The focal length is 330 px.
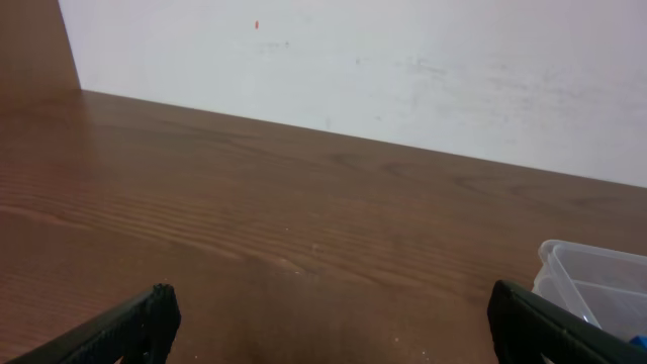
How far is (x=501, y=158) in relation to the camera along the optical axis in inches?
23.45

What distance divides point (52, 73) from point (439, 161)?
703mm

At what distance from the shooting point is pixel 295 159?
508mm

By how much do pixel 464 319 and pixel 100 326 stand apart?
0.301 metres

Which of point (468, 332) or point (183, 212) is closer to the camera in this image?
point (468, 332)

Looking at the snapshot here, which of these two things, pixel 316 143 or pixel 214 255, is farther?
pixel 316 143

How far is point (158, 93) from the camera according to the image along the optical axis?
0.613 m

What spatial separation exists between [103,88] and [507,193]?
746 millimetres

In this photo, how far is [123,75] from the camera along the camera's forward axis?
604 millimetres

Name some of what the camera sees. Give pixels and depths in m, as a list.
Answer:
- container [596,278]: 0.257 m

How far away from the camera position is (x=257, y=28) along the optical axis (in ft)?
1.741

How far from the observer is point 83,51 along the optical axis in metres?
0.591

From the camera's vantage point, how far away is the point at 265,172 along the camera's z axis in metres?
0.464

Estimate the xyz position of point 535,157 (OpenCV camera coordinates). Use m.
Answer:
(0.376, -0.046, 0.588)

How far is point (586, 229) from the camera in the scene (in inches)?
17.72

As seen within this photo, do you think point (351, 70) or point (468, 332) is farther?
point (351, 70)

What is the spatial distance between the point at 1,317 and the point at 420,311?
1.085 feet

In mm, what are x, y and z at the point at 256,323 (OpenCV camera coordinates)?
(-57, 114, 266)
